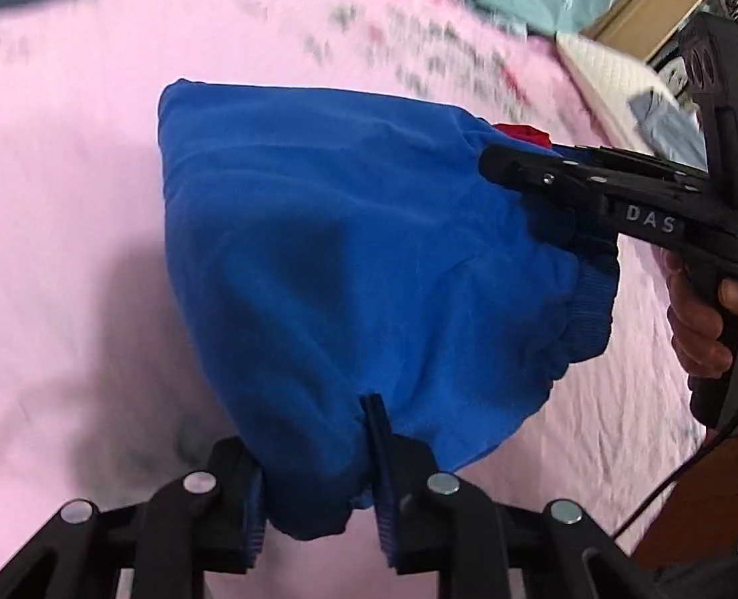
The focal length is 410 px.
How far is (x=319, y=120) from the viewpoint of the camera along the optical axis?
0.524 feet

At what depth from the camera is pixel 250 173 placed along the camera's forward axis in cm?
13.3

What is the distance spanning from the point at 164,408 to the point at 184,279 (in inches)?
3.28

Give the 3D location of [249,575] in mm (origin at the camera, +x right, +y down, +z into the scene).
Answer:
(-49, 124, 147)

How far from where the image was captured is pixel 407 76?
0.380 metres

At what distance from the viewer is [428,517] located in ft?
0.239

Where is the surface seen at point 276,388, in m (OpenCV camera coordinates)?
(-0.023, 0.023, 0.100)

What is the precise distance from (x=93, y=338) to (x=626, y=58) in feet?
3.526

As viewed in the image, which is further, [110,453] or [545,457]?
[545,457]

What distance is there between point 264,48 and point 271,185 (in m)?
0.251

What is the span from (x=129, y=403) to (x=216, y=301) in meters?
0.094

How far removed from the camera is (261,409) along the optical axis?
97mm

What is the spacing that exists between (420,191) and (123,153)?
17.8cm

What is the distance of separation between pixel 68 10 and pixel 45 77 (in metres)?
0.105

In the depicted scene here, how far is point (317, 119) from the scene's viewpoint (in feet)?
0.524

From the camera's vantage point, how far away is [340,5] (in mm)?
387

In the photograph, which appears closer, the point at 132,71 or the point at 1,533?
the point at 1,533

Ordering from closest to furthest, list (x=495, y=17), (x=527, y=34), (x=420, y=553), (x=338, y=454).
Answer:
(x=420, y=553)
(x=338, y=454)
(x=495, y=17)
(x=527, y=34)

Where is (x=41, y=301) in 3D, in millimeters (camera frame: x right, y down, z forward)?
(-158, 1, 153)

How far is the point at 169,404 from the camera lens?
0.168m

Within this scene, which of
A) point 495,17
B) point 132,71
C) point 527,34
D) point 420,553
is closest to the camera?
point 420,553

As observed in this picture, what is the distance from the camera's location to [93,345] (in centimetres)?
16.0

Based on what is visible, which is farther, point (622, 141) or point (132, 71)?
point (622, 141)
